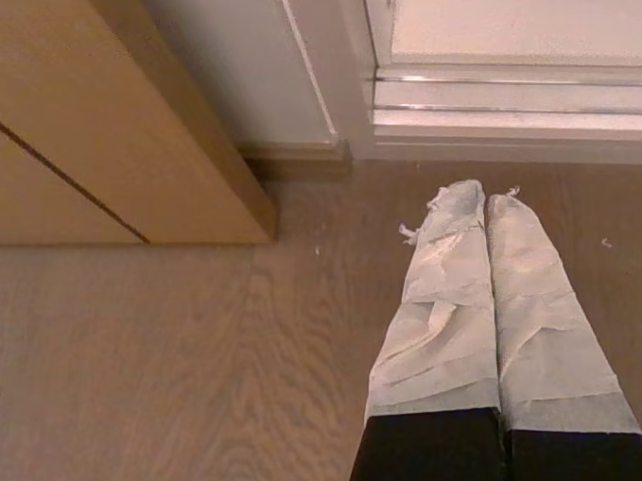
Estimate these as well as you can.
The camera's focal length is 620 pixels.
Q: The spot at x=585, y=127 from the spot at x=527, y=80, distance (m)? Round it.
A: approximately 0.10 m
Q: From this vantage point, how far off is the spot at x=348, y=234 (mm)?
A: approximately 795 mm
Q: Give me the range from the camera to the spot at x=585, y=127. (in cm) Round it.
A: approximately 71 cm
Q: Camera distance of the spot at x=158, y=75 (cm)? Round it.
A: approximately 49 cm
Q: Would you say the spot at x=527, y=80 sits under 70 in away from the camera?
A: yep
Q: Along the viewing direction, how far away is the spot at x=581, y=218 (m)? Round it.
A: approximately 0.74 m
